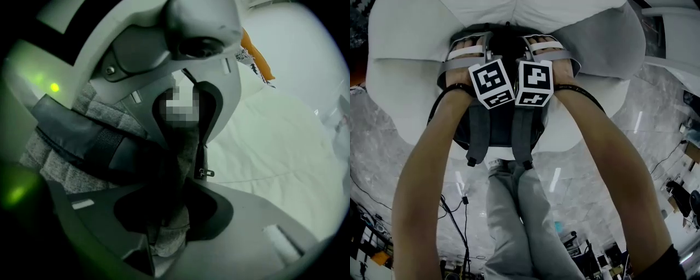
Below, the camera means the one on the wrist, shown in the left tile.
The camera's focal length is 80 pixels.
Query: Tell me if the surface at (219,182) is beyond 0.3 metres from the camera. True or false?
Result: false
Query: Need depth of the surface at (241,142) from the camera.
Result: Roughly 13.8 centimetres from the viewpoint.
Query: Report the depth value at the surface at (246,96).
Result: It's about 16.3 centimetres away.
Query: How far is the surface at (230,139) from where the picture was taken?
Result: I'd estimate 15.5 centimetres.
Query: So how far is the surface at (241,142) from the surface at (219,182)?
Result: Just about 8.9 centimetres.
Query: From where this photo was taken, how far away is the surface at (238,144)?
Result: Roughly 14.0 centimetres from the viewpoint.
